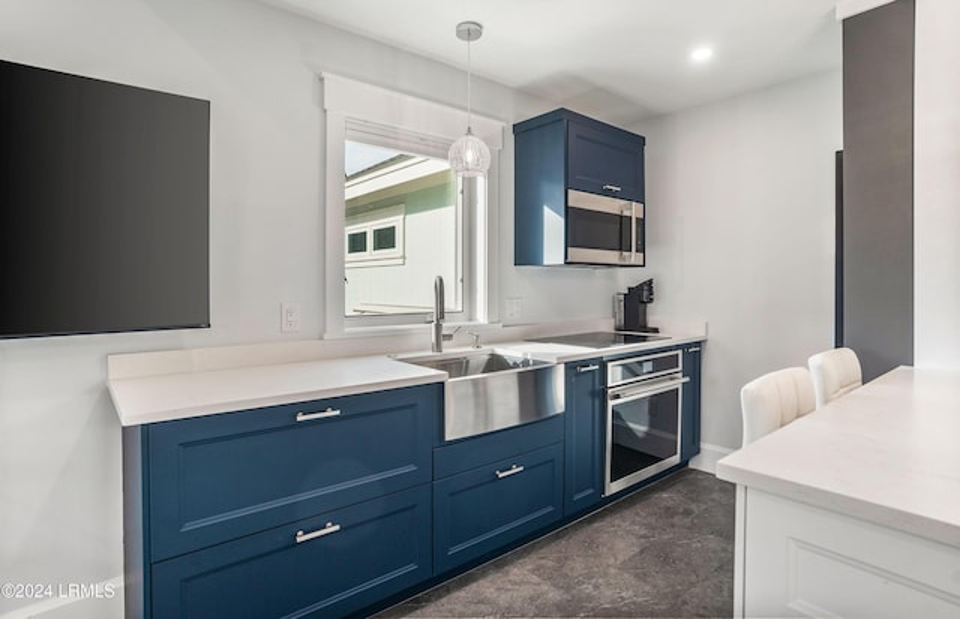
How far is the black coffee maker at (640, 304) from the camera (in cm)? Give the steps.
Edge pixels: (643, 281), (646, 332)
True size ≈ 36.8 cm
Apparent size = sqrt((646 - 643)^2 + (332 - 281)^2) = 51 px
Focal length ≈ 500 px
Distance = focal length * true size / apparent size = 500 * 36.8 / 51 = 360.8 cm
